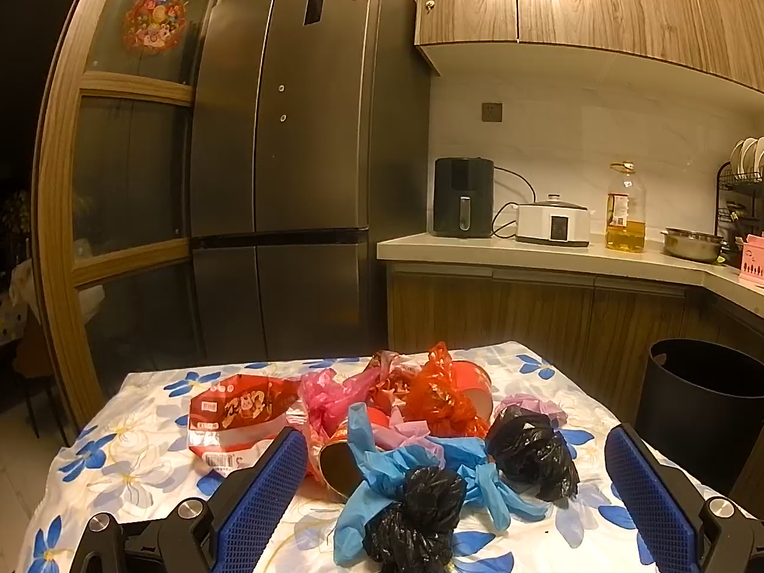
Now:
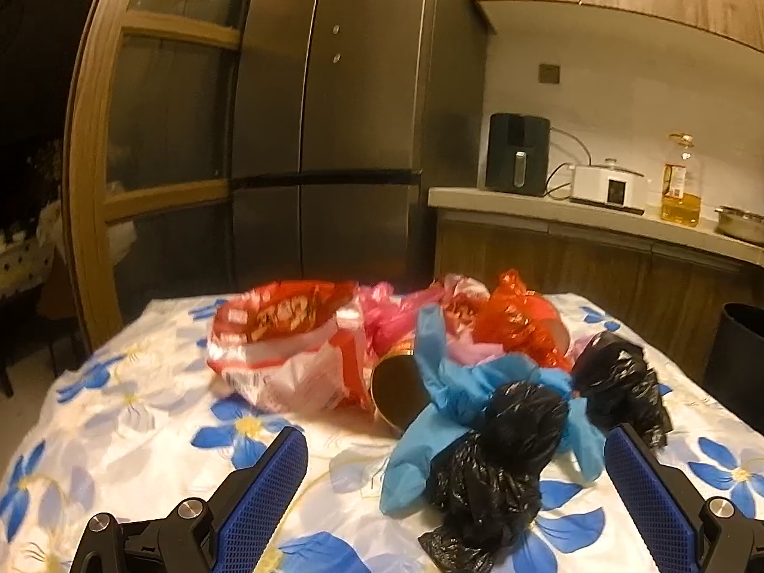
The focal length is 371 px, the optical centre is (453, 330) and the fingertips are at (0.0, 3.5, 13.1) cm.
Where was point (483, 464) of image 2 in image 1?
[403, 527]
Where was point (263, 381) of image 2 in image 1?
[236, 461]
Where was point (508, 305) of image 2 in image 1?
[431, 384]
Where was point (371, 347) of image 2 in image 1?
[320, 426]
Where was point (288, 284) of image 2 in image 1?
[247, 378]
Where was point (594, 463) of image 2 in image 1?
[501, 517]
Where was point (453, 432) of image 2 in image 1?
[380, 503]
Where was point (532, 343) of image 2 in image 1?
[453, 416]
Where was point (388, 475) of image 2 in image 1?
[337, 536]
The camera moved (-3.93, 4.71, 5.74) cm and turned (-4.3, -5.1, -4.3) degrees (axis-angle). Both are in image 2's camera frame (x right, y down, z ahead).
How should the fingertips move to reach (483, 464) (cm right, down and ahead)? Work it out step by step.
Match in image 1: (403, 527)
Lens distortion: too large to triangulate
Estimated depth ~ 18.2 cm
Right of the camera ~ 1.6 cm
Down from the camera ~ 6.9 cm
Offset = (right, down, depth) - fingertips = (1.6, 6.9, 18.2) - (0.0, 3.5, 13.1) = (1.6, 3.4, 5.1) cm
Would the fingertips close on that exact spot? no
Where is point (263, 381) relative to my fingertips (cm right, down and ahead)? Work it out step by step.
Match in image 1: (236, 461)
Lens distortion: too large to triangulate
Estimated depth ~ 25.4 cm
Right of the camera ~ -14.5 cm
Down from the camera ~ 3.9 cm
Offset = (right, down, depth) - fingertips = (-14.5, 3.9, 25.4) - (0.0, 3.5, 13.1) = (-14.5, 0.4, 12.3) cm
Would the fingertips close on that exact spot? no
